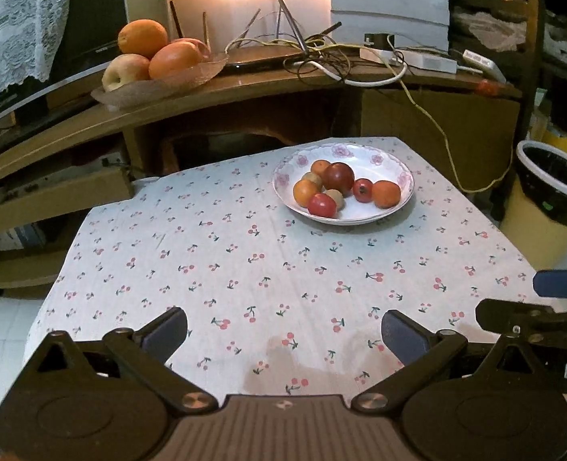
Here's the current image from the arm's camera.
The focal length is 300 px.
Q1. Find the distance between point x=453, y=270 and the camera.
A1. 27.6 centimetres

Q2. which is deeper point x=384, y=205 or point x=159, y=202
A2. Point x=159, y=202

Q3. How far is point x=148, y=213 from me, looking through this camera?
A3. 40.9 centimetres

